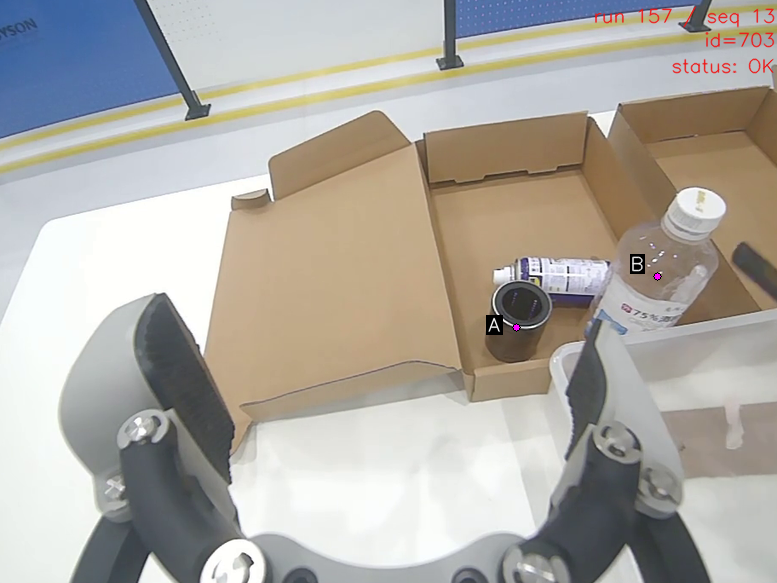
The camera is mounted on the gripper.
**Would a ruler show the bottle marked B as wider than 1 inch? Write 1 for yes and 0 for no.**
1

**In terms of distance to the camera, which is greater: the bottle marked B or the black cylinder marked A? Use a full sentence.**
Of the bottle marked B and the black cylinder marked A, the one farther from the camera is the black cylinder.

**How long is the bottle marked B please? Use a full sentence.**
In the real world, the longest dimension of the bottle marked B is about 4.4 inches.

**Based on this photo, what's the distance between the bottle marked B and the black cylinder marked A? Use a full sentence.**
A string stretched from the bottle marked B to the black cylinder marked A would measure 4.3 inches.

